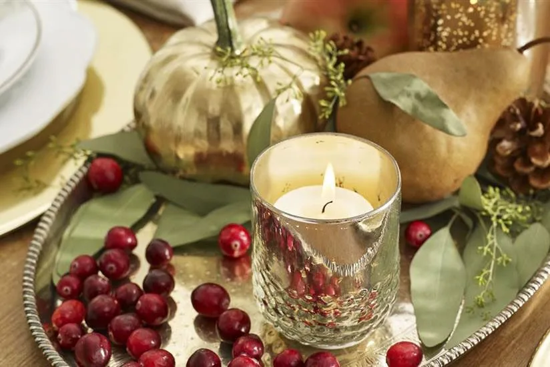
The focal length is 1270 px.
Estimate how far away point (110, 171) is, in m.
0.666
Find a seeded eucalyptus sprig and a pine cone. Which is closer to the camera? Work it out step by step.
Seeded eucalyptus sprig: at (506, 222), depth ≈ 62.8 cm
Pine cone: at (353, 54), depth ≈ 69.2 cm
Compare the depths: 62.8 < 69.2
Answer: seeded eucalyptus sprig
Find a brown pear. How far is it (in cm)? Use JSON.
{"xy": [423, 141], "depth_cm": 62.4}
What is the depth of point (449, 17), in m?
0.677
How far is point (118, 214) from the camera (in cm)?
65.1
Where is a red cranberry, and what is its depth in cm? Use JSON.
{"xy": [210, 299], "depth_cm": 58.5}
